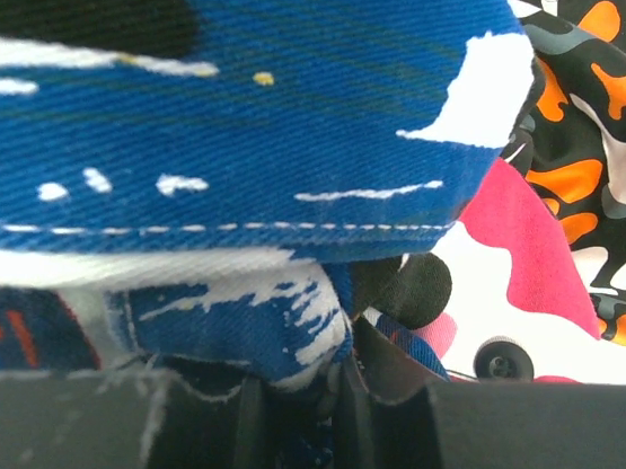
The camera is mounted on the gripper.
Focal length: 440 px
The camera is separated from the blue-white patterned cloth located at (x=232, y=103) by 50 millimetres.
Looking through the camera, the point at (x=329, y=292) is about 69 millimetres away.
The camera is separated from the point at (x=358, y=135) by 58 millimetres.
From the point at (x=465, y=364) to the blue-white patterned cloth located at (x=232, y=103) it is 128 millimetres.
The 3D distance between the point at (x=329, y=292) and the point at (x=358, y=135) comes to 25 millimetres.
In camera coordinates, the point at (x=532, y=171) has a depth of 223 millimetres.
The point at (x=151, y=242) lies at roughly 50 millimetres from the camera.
